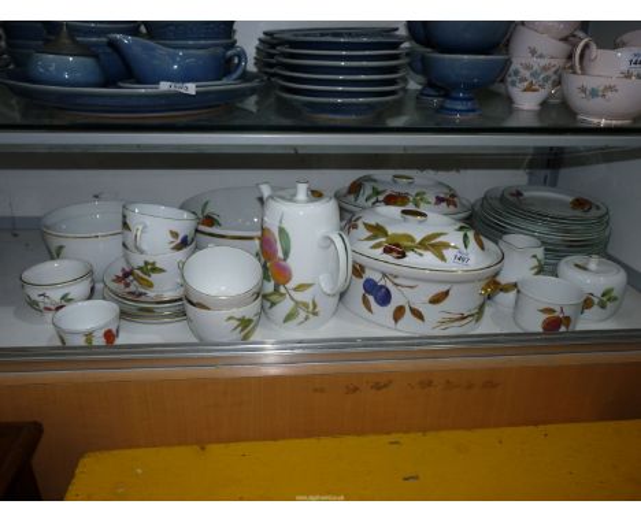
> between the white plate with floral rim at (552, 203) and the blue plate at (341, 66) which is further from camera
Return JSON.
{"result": "white plate with floral rim"}
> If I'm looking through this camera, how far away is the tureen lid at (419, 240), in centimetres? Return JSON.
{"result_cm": 132.4}
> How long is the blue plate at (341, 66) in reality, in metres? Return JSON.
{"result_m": 0.180}
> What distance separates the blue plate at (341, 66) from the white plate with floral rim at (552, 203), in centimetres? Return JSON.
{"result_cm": 58.1}
